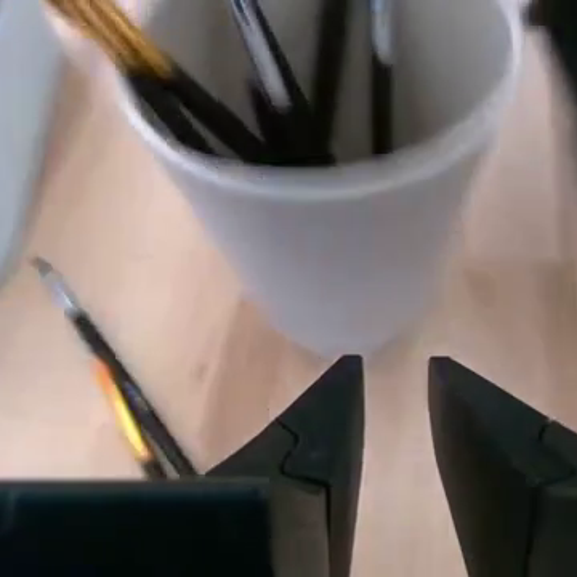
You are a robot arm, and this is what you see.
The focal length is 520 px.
the cup forward separation from fingertips along the tool axis	2.4 cm
fingertip-to-cup lateral offset	Left: 1.5 cm
